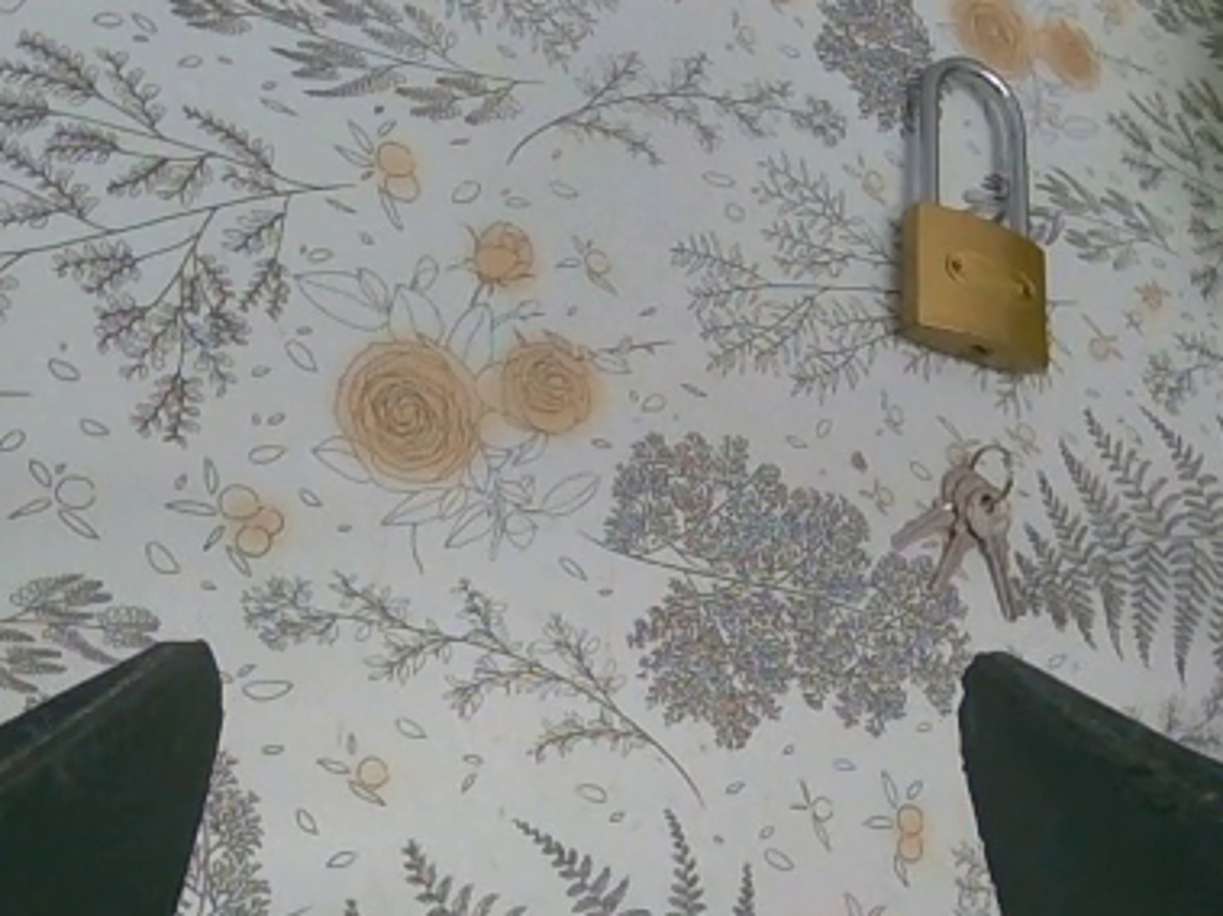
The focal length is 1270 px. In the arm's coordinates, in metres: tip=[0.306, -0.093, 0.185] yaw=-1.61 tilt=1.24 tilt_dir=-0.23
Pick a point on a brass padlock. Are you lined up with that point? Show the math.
Brass padlock: at (969, 269)
Where the gripper would land if lowered vertically: (250, 798)
Gap right in the picture ≈ 0.210 m
Gap up in the picture ≈ 0.177 m
Picture right, in the arm's axes = (cos(yaw), sin(yaw)) = (cos(-1.61), sin(-1.61)) = (-0.039, -0.999)
Picture up, in the arm's axes = (-sin(yaw), cos(yaw)) = (0.999, -0.039)
Move = gap right × picture right + gap up × picture up = 0.210 × (-0.039, -0.999) + 0.177 × (0.999, -0.039) = (0.169, -0.217) m
Goal = tip + move = (0.306, -0.093) + (0.169, -0.217) = (0.475, -0.310) m
Distance to move = √(0.169² + (-0.217)²) = 0.275 m
Lined up (within 0.02 m)? 0.275 ≥ 0.02, so no
